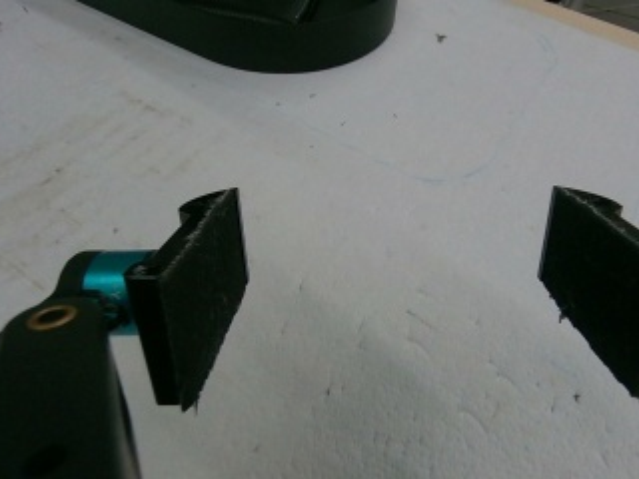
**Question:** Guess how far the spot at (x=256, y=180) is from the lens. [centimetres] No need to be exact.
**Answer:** About 20 cm

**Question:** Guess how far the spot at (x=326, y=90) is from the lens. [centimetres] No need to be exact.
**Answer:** About 24 cm

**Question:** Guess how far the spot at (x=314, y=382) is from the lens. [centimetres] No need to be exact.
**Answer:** About 15 cm

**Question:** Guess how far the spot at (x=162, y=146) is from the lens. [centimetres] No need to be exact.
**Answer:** About 22 cm

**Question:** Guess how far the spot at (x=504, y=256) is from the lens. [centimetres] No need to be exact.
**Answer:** About 18 cm

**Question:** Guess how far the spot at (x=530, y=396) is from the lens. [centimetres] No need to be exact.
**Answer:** About 14 cm

